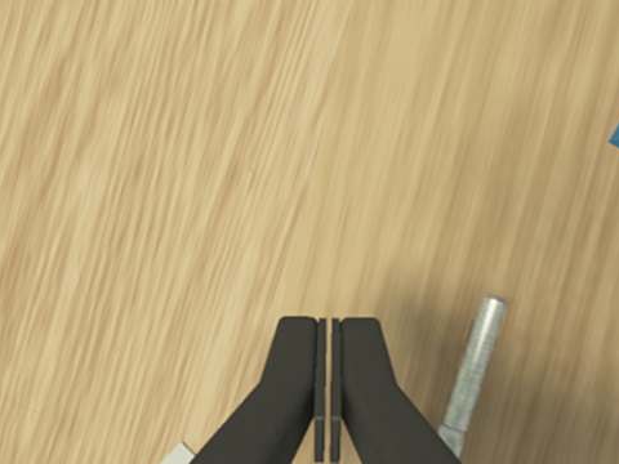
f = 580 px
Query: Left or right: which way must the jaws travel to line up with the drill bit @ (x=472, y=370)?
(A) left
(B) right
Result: B
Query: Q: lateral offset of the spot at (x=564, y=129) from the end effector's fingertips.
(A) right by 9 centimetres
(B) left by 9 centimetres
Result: A
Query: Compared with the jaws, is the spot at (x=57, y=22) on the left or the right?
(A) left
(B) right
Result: A
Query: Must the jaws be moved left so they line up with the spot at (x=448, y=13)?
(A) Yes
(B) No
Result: B
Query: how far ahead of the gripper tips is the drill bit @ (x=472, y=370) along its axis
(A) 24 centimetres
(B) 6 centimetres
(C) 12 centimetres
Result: B
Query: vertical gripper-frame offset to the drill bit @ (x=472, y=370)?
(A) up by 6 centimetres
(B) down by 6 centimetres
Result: B
